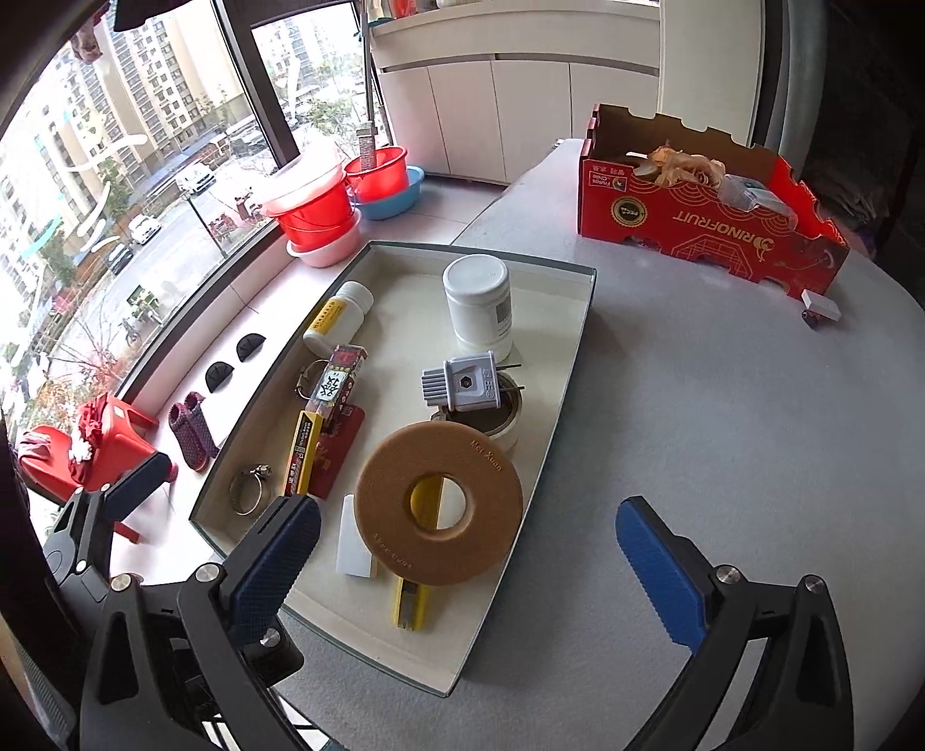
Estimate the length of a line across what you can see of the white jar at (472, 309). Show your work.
Actual size ~ 3.7 cm
Edge pixels: (450, 311), (511, 306)
Size in pixels = sqrt((511 - 450)**2 + (311 - 306)**2) = 61 px
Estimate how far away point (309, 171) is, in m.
0.941
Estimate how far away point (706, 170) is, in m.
0.286
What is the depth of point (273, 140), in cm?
99.3
